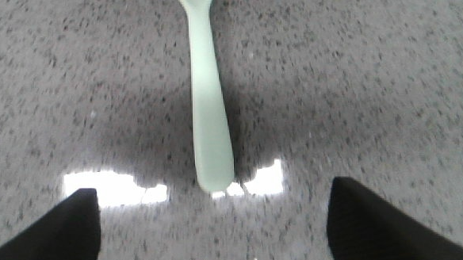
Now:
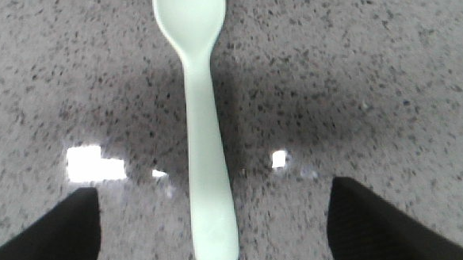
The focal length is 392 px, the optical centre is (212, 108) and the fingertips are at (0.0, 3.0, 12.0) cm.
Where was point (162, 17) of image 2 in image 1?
out of view
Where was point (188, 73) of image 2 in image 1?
[191, 20]
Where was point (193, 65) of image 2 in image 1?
[195, 13]
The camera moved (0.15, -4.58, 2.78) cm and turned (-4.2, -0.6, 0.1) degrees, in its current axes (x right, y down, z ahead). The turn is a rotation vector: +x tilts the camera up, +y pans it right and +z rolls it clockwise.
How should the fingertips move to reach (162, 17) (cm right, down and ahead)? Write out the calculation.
In image 1: out of view, so can't triangulate
Depth by eye ~ 17.6 cm
Right of the camera = (x - centre x) * depth / focal length = (162 - 212) * 17.6 / 392 = -2.2 cm
Down from the camera = (y - centre y) * depth / focal length = (17 - 108) * 17.6 / 392 = -4.1 cm
Offset = (right, down, depth) - fingertips = (-2.2, -4.1, 17.6) - (0.0, 3.0, 12.0) = (-2.2, -7.1, 5.6) cm
Between the fingers? no
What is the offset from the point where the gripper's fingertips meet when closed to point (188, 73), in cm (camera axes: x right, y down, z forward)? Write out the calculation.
In image 1: (191, 20)
Lens distortion: small
Without the rotation = (191, 20) rotated by (4.2, 0.6, -0.1) degrees = (195, -11)
Disparity in y = -11 - 73 = -84 px
Pixels from centre = -11 - 108 = -119 px
Depth = (focal length * move down - pixels from centre * move ahead) / disparity = (392 * (-4.58) - (-119) * 2.78) / (-84) = (-1795.36 - (-330.82)) / (-84) = -1464.54 / (-84) = 17.4 cm
Right of the camera = (x - centre x) * depth / focal length = (188 - 212) * 17.4 / 392 = -1.1 cm
Down from the camera = (y - centre y) * depth / focal length = (73 - 108) * 17.4 / 392 = -1.6 cm
Offset = (right, down, depth) - fingertips = (-1.1, -1.6, 17.4) - (0.0, 3.0, 12.0) = (-1.1, -4.6, 5.4) cm
Between the fingers? no
